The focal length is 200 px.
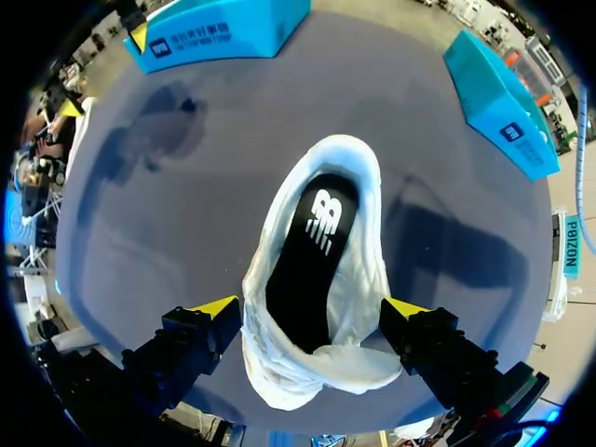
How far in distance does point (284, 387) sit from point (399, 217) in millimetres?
236

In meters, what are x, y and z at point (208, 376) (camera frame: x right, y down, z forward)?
(-0.151, 0.217, 0.197)

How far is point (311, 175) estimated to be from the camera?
143 millimetres

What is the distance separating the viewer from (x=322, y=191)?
0.149 metres

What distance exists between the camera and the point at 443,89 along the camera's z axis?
0.905 ft

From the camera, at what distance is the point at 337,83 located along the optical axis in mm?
252

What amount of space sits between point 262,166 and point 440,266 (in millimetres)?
282

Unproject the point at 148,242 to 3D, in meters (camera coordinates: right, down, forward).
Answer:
(-0.234, 0.019, 0.210)

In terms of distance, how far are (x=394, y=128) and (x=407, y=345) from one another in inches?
11.33

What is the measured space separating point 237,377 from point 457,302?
0.352 meters

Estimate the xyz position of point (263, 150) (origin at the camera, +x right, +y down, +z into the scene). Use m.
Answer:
(-0.062, -0.101, 0.233)

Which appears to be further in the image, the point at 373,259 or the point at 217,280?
the point at 217,280

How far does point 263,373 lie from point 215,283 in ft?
0.403

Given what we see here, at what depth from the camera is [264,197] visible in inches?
8.97

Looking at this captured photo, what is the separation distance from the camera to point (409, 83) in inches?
10.49

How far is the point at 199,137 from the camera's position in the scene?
229 mm

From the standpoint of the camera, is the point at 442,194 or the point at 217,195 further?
the point at 442,194

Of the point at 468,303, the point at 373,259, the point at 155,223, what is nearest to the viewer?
the point at 373,259

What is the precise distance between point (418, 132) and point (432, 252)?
19.0 centimetres

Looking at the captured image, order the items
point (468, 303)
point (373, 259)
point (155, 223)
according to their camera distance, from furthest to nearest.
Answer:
point (468, 303) → point (155, 223) → point (373, 259)

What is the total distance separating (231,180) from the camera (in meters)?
0.227

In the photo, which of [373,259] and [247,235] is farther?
[247,235]

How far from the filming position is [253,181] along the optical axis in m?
0.229
